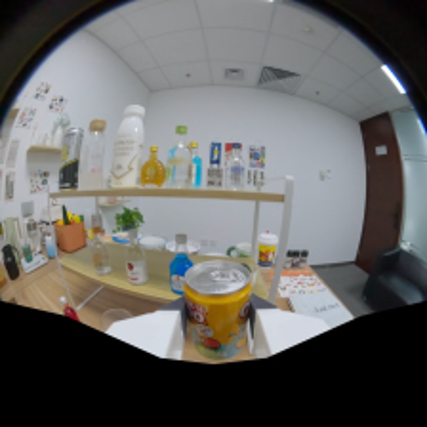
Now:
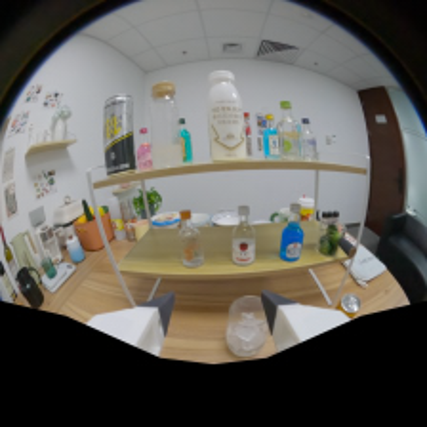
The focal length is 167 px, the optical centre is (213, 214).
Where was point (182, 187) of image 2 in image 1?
[168, 211]
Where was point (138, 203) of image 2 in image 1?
[120, 219]
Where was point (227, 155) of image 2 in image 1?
[115, 183]
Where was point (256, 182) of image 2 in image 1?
[241, 214]
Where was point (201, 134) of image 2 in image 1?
hidden
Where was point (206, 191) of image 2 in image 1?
[191, 218]
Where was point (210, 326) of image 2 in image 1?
hidden
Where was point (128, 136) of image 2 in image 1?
[73, 162]
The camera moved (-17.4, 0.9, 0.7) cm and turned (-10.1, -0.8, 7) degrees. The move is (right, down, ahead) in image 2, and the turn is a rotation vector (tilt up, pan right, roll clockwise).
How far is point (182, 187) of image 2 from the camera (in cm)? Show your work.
Same point in image 1: (168, 211)
Lens distortion: small
With the camera's turn undone = (168, 211) rotated by (10.1, 0.8, -7) degrees = (168, 187)
Parallax in x = 168 - 182 = -14 px
Pixels from centre = 168 - 213 = -45 px
Depth = (focal length * move right - pixels from centre * move ahead) / parallax = (167 * (-17.4) - (-45) * 0.7) / (-14) = (-2905.8 - (-31.5)) / (-14) = -2874.3 / (-14) = 205.3 cm
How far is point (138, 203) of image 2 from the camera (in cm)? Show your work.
Same point in image 1: (120, 219)
Lens distortion: too large to triangulate
Estimated depth ≈ 138.0 cm
